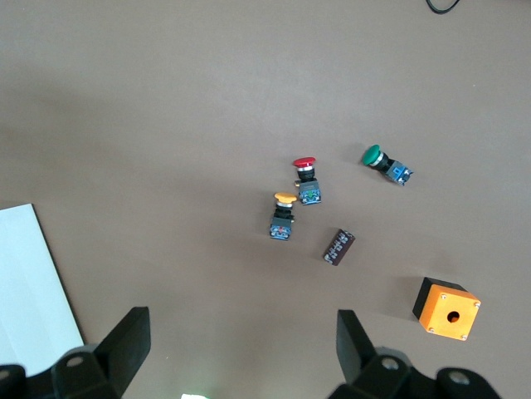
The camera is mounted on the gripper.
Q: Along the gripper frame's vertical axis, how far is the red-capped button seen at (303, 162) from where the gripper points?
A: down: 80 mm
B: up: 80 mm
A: B
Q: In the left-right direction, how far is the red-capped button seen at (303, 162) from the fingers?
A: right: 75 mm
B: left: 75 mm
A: A
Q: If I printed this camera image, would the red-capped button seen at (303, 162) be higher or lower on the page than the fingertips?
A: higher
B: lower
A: A
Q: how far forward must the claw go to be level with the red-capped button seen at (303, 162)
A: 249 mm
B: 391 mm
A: B
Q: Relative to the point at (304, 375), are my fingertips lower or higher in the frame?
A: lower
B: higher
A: B
